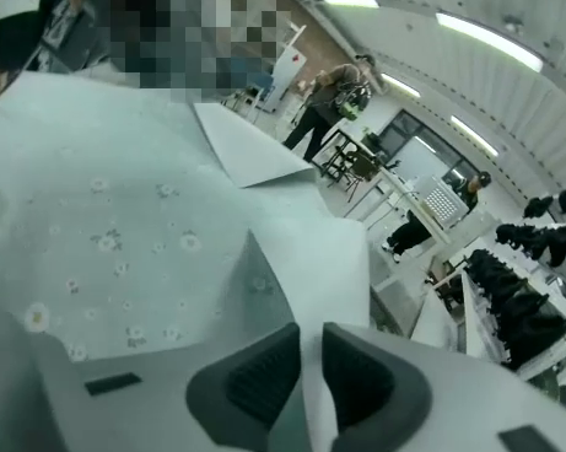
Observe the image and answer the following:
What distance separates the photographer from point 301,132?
220.6 centimetres

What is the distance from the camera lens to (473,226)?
3095mm

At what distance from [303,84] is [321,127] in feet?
10.587

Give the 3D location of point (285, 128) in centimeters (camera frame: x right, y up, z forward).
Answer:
(1.2, 218.4, 389.6)

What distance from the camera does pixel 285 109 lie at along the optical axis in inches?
169.12

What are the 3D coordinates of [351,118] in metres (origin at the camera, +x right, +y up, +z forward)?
(0.755, 1.250, 1.863)

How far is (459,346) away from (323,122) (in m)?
3.020

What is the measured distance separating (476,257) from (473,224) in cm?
329.5

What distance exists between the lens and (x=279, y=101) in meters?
4.234

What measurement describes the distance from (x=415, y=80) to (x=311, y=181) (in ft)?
15.573

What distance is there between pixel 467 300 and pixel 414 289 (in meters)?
1.204

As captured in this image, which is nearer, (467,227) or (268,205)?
(268,205)

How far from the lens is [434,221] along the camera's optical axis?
43.92 inches

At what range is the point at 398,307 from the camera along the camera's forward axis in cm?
148.1

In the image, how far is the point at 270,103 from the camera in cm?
395.6

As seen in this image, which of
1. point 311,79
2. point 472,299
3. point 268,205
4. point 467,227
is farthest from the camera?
point 311,79

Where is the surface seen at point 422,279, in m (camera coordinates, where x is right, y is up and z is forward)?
(2.166, -0.841, 2.323)

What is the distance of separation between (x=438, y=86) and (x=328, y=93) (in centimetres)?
293.8

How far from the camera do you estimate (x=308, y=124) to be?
212.3 centimetres

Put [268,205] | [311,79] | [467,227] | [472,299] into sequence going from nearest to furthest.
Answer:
[268,205] < [472,299] < [467,227] < [311,79]

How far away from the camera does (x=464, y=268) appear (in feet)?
4.620

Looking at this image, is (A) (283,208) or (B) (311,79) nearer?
(A) (283,208)
